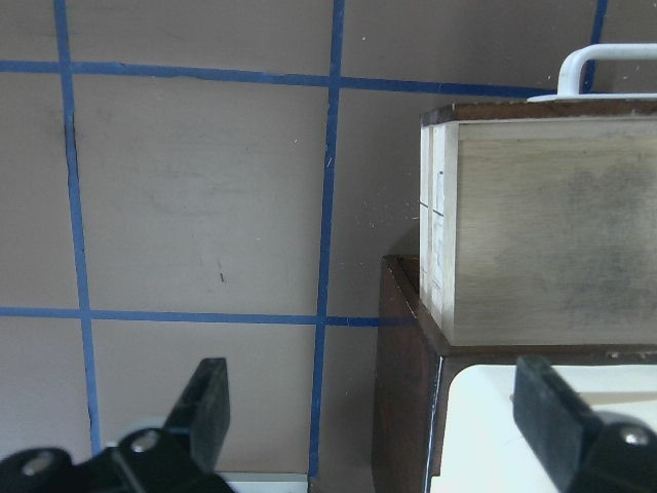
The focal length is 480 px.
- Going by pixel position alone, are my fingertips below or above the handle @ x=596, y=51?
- below
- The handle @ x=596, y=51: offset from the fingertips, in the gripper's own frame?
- 14.3 cm right; 12.6 cm up; 16.4 cm forward
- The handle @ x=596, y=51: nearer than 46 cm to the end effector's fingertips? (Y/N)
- Y
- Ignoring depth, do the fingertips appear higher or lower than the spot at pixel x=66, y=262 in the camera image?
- lower
